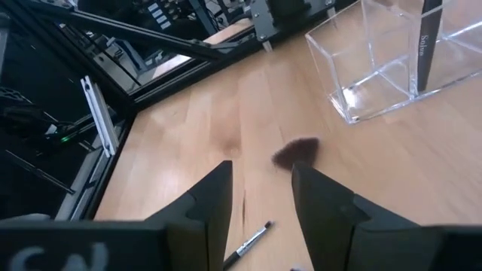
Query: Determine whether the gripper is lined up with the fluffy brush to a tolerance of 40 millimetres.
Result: no
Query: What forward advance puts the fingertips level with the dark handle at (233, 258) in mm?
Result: 56 millimetres
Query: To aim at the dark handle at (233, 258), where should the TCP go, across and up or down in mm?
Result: left: 16 millimetres, down: 109 millimetres
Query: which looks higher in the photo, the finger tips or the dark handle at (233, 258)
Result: the finger tips
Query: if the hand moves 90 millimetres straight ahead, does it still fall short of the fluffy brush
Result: yes
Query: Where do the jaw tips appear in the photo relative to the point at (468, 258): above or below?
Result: above
